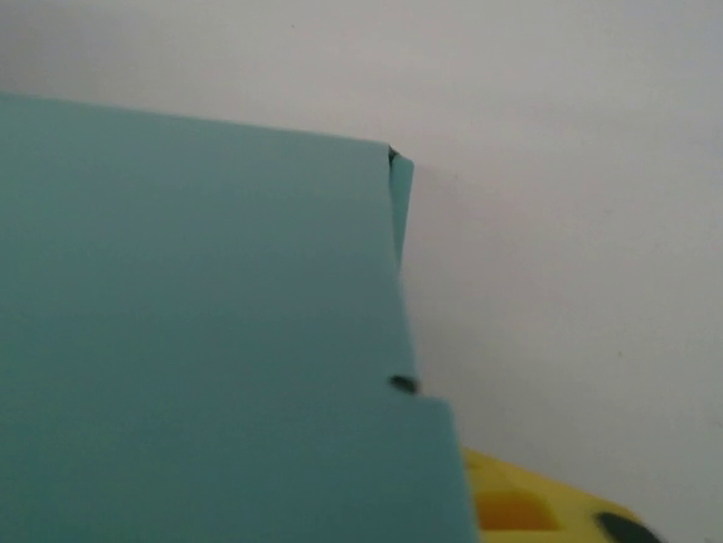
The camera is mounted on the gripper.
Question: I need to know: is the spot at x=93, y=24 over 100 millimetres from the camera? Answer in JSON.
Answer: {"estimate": true}

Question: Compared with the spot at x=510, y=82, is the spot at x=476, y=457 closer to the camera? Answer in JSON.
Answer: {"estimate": true}

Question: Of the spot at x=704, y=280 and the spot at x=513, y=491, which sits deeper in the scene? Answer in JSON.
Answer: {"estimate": "spot at x=704, y=280"}

